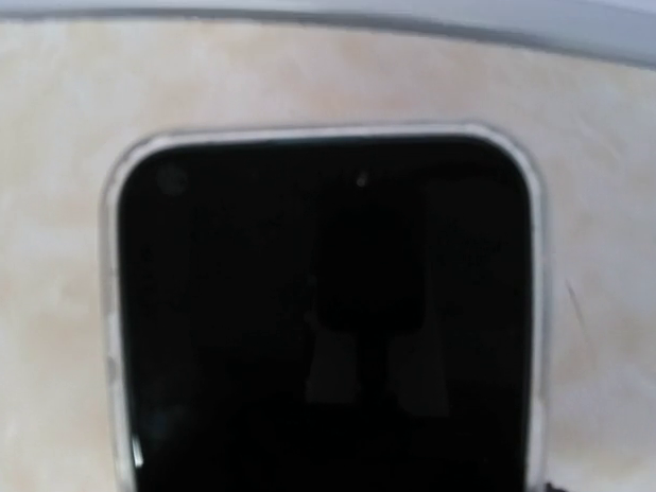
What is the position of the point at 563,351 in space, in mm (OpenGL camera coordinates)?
(69, -31, -150)

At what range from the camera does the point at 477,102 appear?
0.17 metres

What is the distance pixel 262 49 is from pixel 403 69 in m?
0.05

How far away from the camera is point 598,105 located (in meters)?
0.17

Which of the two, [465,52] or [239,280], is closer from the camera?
[239,280]

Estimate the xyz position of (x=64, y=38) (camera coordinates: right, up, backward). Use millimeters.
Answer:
(-99, 78, -183)

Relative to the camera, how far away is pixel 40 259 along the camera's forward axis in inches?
6.26

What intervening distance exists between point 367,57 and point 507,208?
0.10 meters

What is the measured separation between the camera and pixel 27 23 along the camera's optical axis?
0.19 metres

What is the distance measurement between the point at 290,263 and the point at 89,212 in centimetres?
9.9

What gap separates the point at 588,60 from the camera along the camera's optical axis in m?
0.18

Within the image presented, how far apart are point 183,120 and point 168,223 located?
0.300ft

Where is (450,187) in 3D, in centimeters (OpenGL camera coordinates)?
(2.1, 1.0, -9.2)

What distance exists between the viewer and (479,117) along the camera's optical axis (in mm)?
172

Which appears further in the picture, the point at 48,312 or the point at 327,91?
the point at 327,91

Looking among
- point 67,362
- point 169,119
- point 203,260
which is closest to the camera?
point 203,260

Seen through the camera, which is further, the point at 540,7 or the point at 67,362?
the point at 540,7

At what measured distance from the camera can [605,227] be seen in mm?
161

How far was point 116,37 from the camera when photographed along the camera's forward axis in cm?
18.2

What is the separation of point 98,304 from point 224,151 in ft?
0.29

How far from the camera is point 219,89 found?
0.17 m

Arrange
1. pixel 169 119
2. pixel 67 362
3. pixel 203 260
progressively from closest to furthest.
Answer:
1. pixel 203 260
2. pixel 67 362
3. pixel 169 119

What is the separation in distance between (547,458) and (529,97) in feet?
0.38
